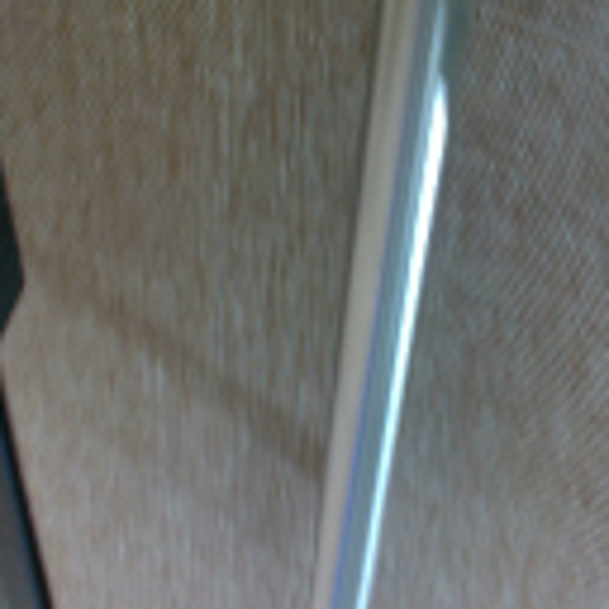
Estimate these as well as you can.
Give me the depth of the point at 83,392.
about 0.146 meters
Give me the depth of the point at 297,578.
about 0.149 meters
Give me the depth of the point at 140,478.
about 0.153 meters
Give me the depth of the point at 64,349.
about 0.142 meters
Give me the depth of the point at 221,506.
about 0.148 meters
